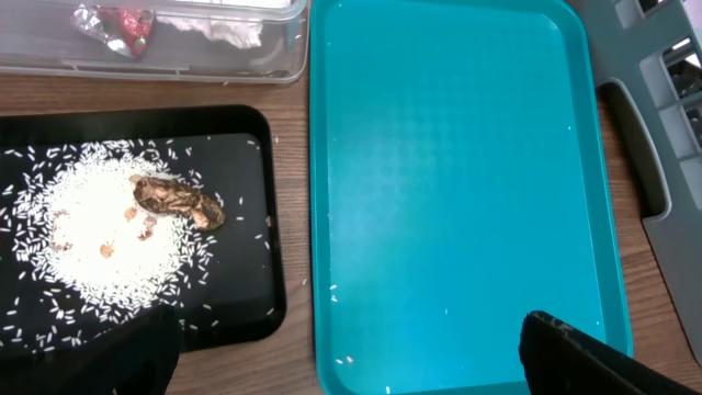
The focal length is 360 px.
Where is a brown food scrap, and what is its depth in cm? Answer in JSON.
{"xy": [165, 196], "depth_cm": 28.1}
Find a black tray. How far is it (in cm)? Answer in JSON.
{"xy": [225, 132], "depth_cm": 31.8}
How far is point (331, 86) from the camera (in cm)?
34.4
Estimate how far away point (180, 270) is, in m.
0.294
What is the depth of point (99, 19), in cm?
27.1
